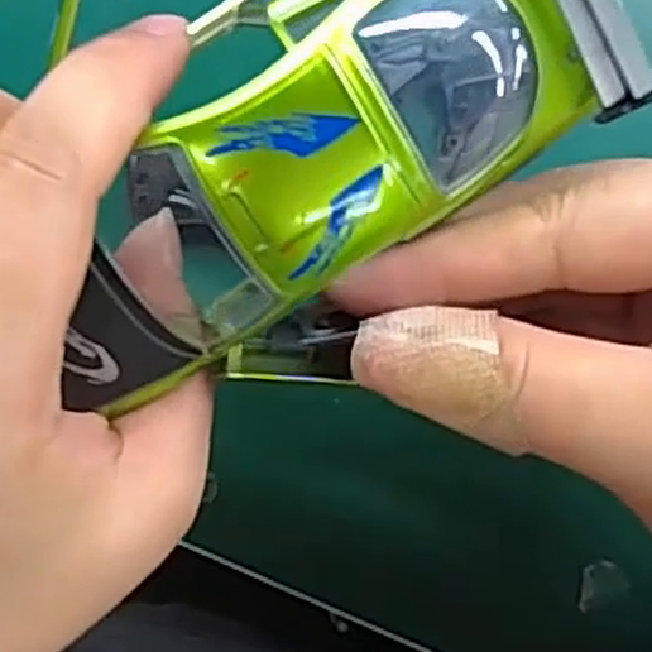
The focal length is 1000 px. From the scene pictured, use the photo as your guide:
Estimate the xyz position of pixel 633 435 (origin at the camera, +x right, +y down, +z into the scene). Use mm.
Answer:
(47, 16, 160)

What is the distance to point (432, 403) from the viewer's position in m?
0.18

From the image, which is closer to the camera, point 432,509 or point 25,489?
point 25,489

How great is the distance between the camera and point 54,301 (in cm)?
14.7

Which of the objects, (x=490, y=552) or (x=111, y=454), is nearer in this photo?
(x=111, y=454)

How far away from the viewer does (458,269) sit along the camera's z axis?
0.18 metres

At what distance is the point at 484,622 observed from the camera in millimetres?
268

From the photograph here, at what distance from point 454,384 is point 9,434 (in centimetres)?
7.4

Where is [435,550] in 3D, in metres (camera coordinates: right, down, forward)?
(0.028, 0.058, 0.272)

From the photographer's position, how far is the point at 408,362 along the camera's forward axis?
0.580 feet

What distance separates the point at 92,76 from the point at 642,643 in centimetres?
19.3

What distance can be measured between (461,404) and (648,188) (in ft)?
0.15

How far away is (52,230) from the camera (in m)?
0.14

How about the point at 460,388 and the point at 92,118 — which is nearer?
the point at 92,118

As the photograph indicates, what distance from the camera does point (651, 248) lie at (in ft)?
0.55

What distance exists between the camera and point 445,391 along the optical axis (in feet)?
0.57

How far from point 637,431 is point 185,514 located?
84 millimetres

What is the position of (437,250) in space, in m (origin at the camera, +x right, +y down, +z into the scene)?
(0.020, -0.014, 0.178)

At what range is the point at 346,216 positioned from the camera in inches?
6.39

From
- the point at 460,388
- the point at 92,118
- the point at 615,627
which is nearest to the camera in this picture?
the point at 92,118

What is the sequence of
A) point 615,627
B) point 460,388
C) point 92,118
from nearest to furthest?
1. point 92,118
2. point 460,388
3. point 615,627
